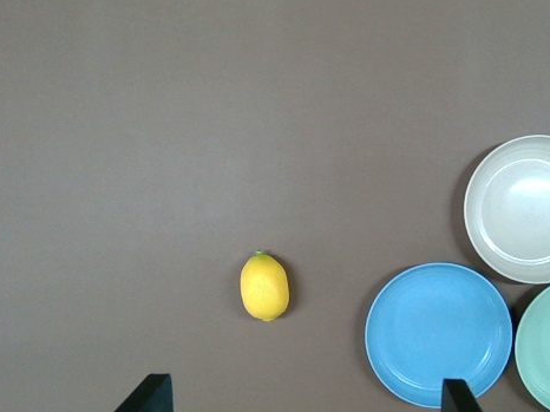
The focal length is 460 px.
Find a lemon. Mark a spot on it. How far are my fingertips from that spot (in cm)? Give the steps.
Where the fingertips would meet: at (307, 401), depth ≈ 16.4 cm
Lemon: at (266, 294), depth ≈ 58.7 cm
Forward = object depth − fingertip depth = 58.7 − 16.4 = 42.3 cm
Right of the fingertips ≈ -8.0 cm
Down from the fingertips ≈ 2.3 cm
Straight-line distance = √(forward² + right² + down²) = √(42.3² + (-8.0)² + 2.3²) = 43.1 cm
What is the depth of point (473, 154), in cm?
63.0
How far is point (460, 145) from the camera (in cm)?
63.0
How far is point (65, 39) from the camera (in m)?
0.64
